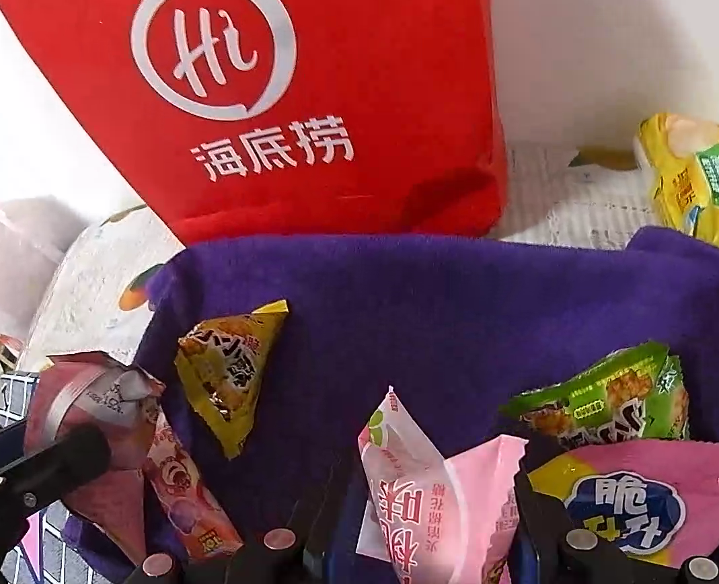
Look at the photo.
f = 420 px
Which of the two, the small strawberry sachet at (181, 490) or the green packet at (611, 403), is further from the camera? the small strawberry sachet
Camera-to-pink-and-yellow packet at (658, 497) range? 8.5 cm
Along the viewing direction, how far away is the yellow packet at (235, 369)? 19.5 cm
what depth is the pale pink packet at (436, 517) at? 8.8 cm
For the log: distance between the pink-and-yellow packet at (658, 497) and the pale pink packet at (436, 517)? 6.8 cm
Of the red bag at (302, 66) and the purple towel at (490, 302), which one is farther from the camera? the purple towel
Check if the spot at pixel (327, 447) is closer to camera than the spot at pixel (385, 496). no
